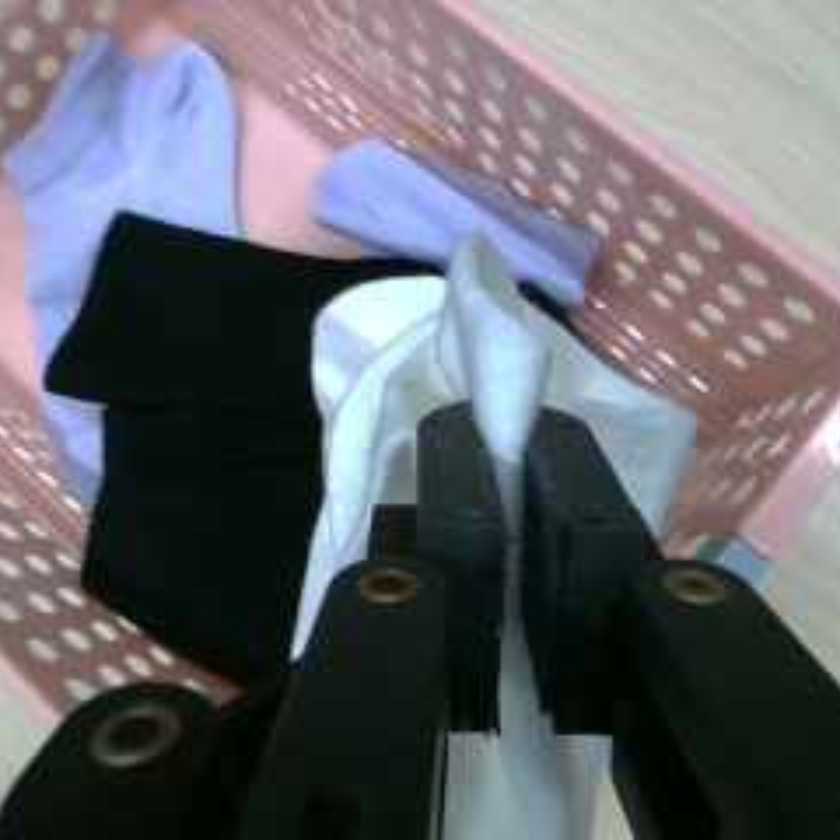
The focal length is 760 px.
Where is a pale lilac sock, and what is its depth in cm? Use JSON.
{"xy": [400, 201], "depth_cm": 25.5}
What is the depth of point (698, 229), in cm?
20.3
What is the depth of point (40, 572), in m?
0.231
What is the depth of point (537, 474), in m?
0.092
